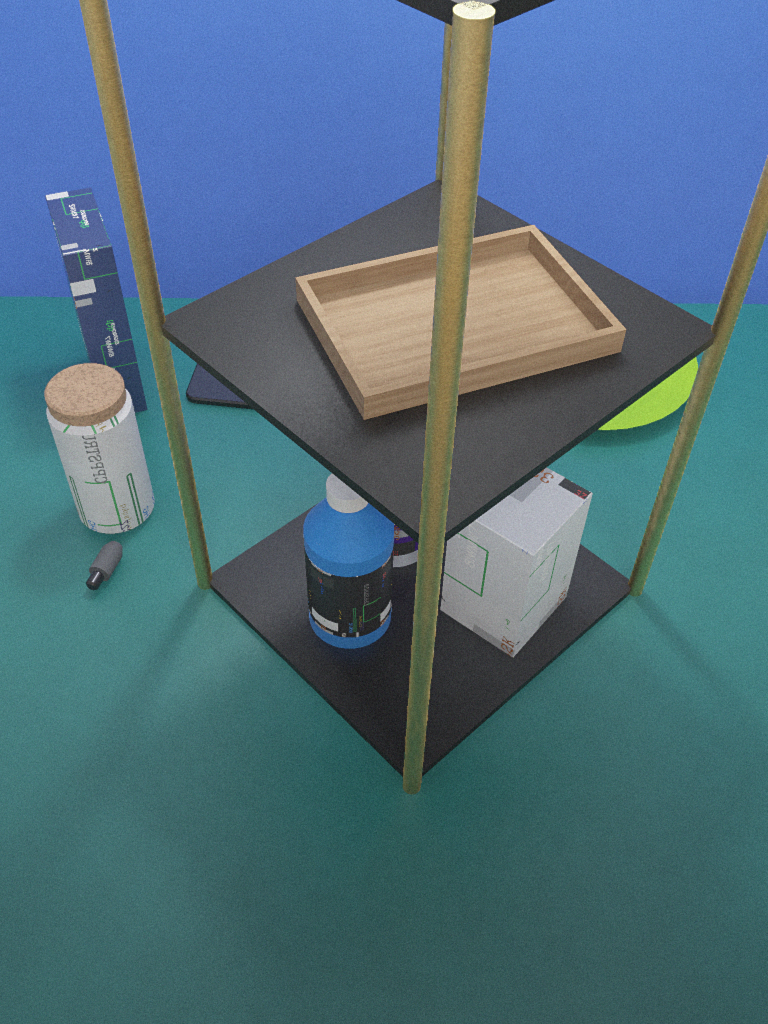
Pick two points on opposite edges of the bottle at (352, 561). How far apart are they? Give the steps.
Real span ≈ 6.2 cm
Edges: (305, 561), (392, 561)
Apparent span = 392 - 305 = 87 px
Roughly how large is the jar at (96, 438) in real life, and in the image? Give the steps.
Real span ≈ 14.7 cm
Edges: (78, 365), (120, 532)
Apparent span = sqrt((120 - 78)^2 + (532 - 365)^2) = 172 px
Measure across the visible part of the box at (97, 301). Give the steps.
Real span ≈ 4.0 cm
Edges: (75, 308), (122, 295)
Apparent span = sqrt((122 - 75)^2 + (308 - 295)^2) = 49 px
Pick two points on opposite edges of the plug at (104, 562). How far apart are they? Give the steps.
Real span ≈ 4.5 cm
Edges: (90, 588), (117, 542)
Apparent span = sqrt((117 - 90)^2 + (588 - 542)^2) = 53 px
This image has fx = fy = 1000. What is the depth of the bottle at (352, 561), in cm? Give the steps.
Depth = focal length * real span / apparent span = 1000 * 6.2 / 87 = 71.3 cm
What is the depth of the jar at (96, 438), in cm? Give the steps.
Depth = focal length * real span / apparent span = 1000 * 14.7 / 172 = 85.5 cm
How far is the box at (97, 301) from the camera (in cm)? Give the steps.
Depth = focal length * real span / apparent span = 1000 * 4.0 / 49 = 81.6 cm
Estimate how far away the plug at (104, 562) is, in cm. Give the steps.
Depth = focal length * real span / apparent span = 1000 * 4.5 / 53 = 84.9 cm
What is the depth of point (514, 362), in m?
0.582
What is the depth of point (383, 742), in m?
0.724
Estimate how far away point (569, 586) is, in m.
0.820
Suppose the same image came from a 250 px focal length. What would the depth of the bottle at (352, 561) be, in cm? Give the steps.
Depth = focal length * real span / apparent span = 250 * 6.2 / 87 = 17.8 cm
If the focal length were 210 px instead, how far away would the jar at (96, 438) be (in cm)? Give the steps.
Depth = focal length * real span / apparent span = 210 * 14.7 / 172 = 17.9 cm
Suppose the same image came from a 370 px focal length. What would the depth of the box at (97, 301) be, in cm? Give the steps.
Depth = focal length * real span / apparent span = 370 * 4.0 / 49 = 30.2 cm
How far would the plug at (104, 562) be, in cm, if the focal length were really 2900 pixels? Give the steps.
Depth = focal length * real span / apparent span = 2900 * 4.5 / 53 = 246.2 cm
